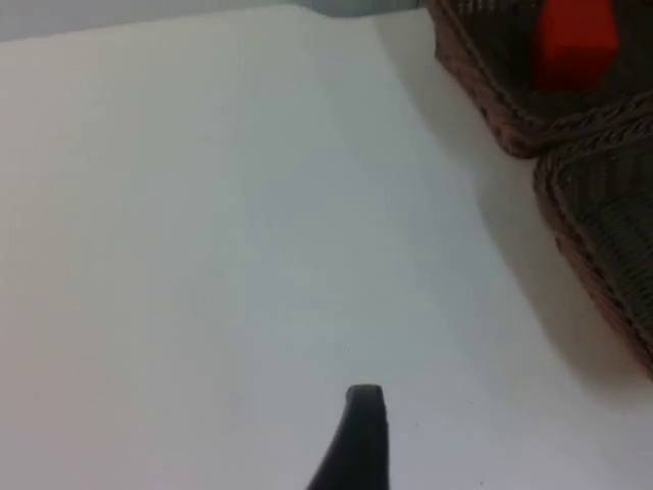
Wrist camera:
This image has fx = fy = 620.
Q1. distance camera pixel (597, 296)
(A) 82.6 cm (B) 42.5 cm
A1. (B) 42.5 cm

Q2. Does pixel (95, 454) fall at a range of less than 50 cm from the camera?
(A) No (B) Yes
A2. (B) Yes

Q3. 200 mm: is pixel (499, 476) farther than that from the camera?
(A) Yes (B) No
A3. (A) Yes

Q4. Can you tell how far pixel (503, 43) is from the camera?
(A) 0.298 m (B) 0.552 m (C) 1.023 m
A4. (B) 0.552 m

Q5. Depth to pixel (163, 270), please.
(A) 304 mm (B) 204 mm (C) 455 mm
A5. (C) 455 mm

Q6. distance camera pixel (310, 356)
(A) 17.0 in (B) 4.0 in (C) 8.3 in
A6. (A) 17.0 in

